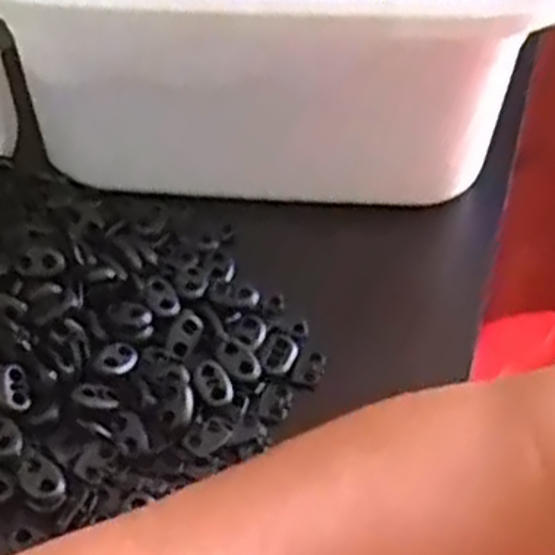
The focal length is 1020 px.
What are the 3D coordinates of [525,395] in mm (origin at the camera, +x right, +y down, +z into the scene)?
(78, 37, 328)

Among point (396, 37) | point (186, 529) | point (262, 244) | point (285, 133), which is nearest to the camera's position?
point (186, 529)

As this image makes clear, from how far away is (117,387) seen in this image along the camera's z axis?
1.306ft

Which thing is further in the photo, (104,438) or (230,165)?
(230,165)

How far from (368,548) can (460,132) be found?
20.1 cm

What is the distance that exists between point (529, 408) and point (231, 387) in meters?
0.127

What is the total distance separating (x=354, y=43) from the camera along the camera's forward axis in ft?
1.256

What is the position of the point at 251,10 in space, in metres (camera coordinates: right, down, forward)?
(-0.010, -0.097, 0.377)

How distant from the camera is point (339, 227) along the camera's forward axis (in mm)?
485

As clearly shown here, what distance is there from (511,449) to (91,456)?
0.159 m

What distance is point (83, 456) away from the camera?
0.382m

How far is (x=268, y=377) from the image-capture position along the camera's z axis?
0.415 meters

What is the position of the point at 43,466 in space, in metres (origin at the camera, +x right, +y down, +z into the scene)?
(-0.088, 0.071, 0.374)

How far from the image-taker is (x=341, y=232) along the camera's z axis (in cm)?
48.7

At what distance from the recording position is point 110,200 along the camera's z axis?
478mm

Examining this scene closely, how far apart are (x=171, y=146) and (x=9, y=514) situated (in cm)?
17.9

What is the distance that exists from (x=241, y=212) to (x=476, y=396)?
7.31 inches

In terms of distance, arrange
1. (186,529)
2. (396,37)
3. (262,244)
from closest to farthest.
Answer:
(186,529) → (396,37) → (262,244)

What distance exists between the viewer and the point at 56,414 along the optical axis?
39.1 centimetres

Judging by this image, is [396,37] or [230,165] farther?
[230,165]

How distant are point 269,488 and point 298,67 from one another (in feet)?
0.577

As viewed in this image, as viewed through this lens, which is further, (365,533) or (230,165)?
(230,165)

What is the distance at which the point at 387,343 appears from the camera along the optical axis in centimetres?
51.5
